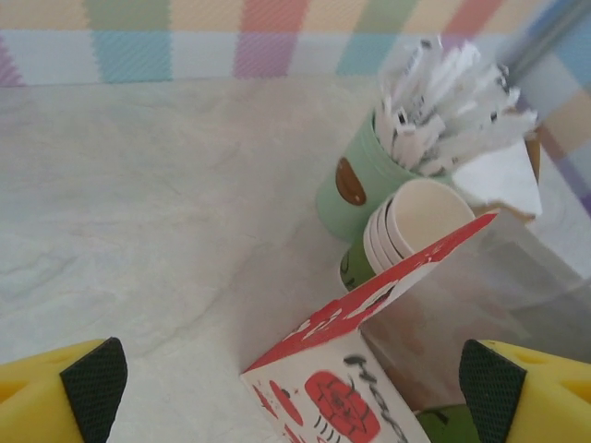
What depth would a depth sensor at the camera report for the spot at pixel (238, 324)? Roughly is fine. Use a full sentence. The spot at pixel (238, 324) is at a depth of 386 mm.
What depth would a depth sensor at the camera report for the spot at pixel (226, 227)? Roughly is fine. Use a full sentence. The spot at pixel (226, 227) is at a depth of 431 mm.
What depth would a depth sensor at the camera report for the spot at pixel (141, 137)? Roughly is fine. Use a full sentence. The spot at pixel (141, 137) is at a depth of 453 mm.
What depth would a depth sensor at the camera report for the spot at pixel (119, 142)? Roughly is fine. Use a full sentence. The spot at pixel (119, 142) is at a depth of 441 mm.
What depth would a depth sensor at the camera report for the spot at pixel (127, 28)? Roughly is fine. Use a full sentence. The spot at pixel (127, 28) is at a depth of 417 mm.
